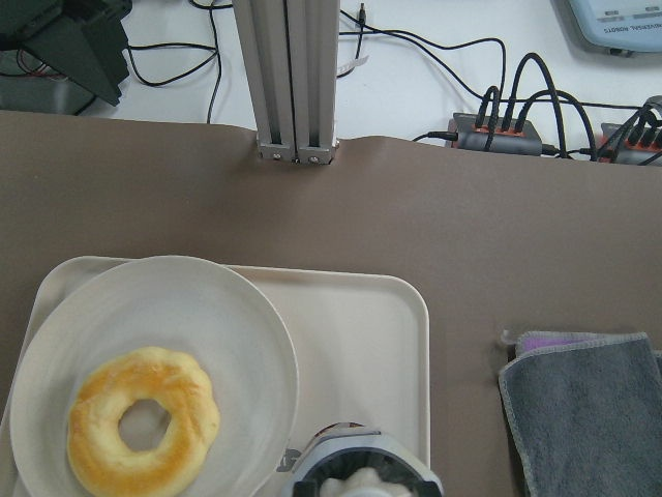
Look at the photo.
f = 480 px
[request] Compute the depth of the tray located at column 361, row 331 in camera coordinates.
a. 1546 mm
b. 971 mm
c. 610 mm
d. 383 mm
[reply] d
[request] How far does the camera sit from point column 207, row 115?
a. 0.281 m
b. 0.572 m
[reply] b
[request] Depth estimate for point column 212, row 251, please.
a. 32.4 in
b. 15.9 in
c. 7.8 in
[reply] b
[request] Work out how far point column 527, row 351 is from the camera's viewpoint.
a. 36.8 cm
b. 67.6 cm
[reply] a
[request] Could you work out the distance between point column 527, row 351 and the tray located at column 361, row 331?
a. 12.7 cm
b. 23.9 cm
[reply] a
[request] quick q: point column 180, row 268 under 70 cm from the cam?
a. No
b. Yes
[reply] b
